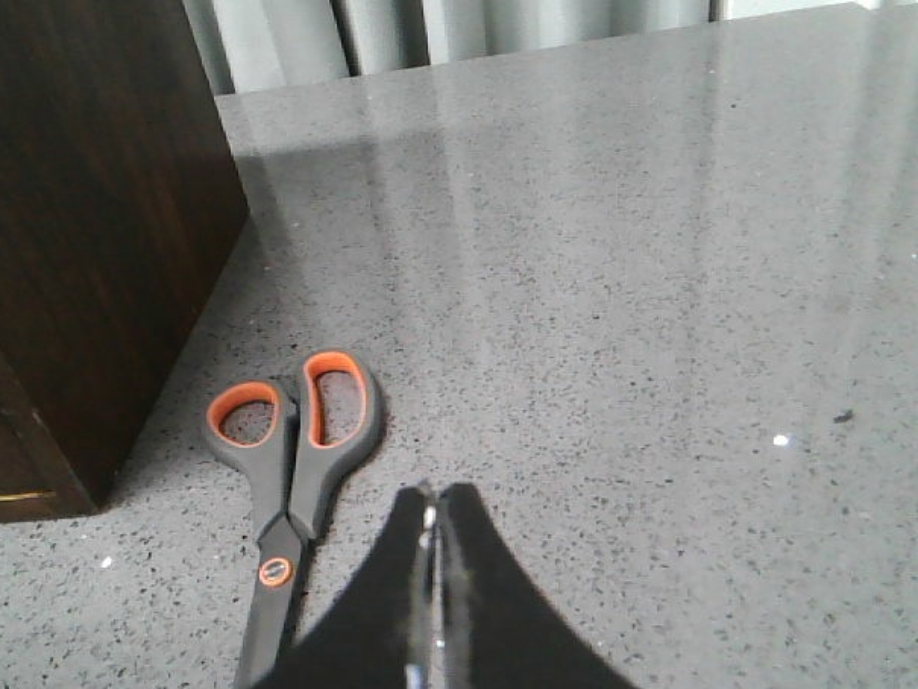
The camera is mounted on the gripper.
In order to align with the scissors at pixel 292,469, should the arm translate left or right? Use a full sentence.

To grasp the scissors at pixel 292,469, the jaws have to slide left.

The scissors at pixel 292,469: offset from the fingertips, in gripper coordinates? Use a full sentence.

Using the gripper's own axes, the move from the fingertips to the scissors at pixel 292,469 is 5.6 cm to the left, 8.1 cm down and 15.8 cm forward.

